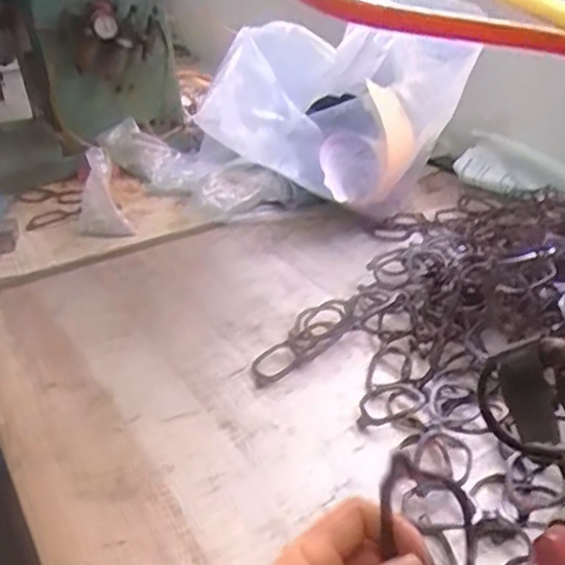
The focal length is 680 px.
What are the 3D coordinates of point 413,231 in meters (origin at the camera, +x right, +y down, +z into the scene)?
(0.182, -0.072, 0.946)

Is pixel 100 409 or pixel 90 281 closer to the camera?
pixel 100 409

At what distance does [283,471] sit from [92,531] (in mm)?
162

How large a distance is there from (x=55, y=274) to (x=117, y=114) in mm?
280

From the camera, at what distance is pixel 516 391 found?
219mm

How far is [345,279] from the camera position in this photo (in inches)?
33.91

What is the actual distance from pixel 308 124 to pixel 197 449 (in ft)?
1.43

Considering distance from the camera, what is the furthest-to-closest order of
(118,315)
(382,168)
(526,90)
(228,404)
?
(526,90) → (382,168) → (118,315) → (228,404)

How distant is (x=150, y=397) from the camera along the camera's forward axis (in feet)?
2.22

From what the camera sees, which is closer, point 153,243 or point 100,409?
point 100,409

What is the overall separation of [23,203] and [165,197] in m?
0.20

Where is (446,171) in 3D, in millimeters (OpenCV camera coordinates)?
(258, -175, 1069)

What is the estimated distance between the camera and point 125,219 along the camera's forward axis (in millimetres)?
942

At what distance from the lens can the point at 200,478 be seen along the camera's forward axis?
58.9 centimetres

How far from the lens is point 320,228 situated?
36.59 inches

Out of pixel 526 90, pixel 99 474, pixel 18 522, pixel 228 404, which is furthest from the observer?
pixel 18 522

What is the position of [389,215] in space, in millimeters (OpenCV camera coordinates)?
(148, -93, 942)

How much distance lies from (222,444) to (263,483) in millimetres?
64

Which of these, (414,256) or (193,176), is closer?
(414,256)

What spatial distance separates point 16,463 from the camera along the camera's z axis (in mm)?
610

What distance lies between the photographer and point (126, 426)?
639 millimetres

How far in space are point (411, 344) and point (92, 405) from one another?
32.8 centimetres

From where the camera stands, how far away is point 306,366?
0.71 metres
